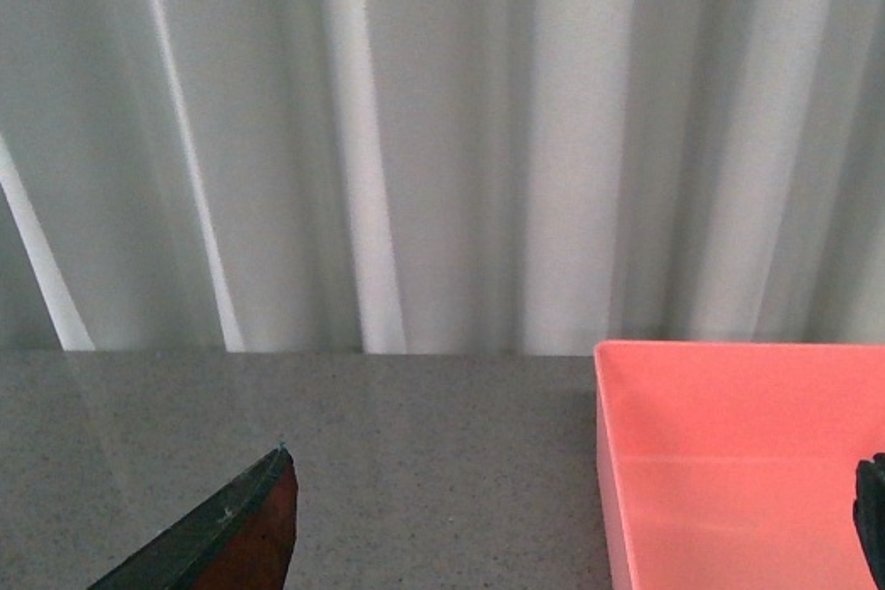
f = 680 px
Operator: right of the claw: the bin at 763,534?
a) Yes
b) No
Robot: a
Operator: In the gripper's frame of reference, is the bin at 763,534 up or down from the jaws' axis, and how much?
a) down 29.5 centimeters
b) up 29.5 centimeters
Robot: a
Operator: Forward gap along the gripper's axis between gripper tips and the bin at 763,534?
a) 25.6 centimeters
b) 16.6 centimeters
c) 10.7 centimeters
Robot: a
